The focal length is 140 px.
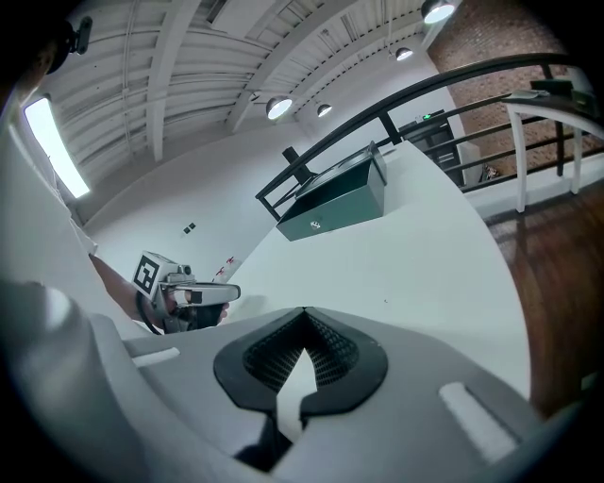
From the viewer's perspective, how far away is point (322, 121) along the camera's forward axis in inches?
152.78

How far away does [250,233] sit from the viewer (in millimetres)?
2804

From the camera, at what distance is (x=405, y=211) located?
0.578 ft

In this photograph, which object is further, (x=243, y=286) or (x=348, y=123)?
(x=348, y=123)

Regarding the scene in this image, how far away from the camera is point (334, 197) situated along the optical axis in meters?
0.373

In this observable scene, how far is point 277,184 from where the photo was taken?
4.637ft

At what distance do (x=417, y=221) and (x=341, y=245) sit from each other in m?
0.113

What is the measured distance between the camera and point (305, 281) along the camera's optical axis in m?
0.210

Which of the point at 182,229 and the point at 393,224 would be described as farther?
the point at 182,229

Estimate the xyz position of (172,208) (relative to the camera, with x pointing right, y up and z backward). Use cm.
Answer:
(-230.2, 52.4, -195.0)

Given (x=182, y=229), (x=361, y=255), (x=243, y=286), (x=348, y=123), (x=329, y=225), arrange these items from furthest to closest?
(x=182, y=229)
(x=348, y=123)
(x=243, y=286)
(x=329, y=225)
(x=361, y=255)

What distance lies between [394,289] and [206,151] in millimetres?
3632

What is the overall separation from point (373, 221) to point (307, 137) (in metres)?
5.416

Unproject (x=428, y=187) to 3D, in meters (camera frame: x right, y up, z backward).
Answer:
(0.197, 0.081, -0.174)

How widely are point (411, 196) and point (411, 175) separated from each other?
86 millimetres

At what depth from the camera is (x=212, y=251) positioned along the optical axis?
2.314 m

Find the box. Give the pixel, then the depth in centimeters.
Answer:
[337,202], 22.1 centimeters

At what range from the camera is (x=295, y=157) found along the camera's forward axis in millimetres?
2158
